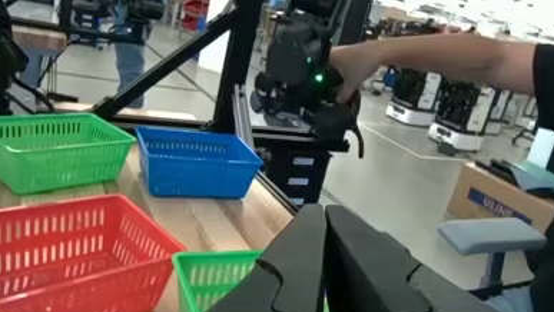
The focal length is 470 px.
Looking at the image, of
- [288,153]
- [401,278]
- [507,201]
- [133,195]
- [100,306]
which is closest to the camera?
[401,278]

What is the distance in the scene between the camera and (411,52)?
59.7cm

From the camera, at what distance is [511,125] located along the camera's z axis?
413.3cm

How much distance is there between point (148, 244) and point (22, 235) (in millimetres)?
100

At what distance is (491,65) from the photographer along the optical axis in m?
0.57

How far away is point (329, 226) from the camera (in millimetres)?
91

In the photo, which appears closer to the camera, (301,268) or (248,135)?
(301,268)

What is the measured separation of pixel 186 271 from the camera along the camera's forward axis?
36.4 centimetres

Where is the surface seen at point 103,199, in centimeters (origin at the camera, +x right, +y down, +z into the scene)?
(-15.6, 3.9, 42.2)

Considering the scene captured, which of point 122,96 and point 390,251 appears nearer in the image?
point 390,251

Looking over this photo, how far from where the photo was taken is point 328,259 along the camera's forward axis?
87mm

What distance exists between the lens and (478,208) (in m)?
2.61

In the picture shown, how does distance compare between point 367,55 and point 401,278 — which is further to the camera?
point 367,55

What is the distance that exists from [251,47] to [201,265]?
471 millimetres

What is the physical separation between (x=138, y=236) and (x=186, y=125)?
440mm

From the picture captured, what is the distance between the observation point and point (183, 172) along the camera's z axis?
593mm

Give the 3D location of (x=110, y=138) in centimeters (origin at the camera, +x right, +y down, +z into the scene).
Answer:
(-22.3, -2.4, 62.9)

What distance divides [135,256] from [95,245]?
0.04 m

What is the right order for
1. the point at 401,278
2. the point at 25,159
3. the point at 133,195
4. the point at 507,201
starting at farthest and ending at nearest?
the point at 507,201, the point at 133,195, the point at 25,159, the point at 401,278

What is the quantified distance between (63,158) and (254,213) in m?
0.24

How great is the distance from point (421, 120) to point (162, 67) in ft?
11.93

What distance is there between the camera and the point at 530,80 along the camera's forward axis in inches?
21.62

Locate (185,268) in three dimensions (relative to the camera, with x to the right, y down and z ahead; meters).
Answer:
(-0.071, 0.087, 0.363)
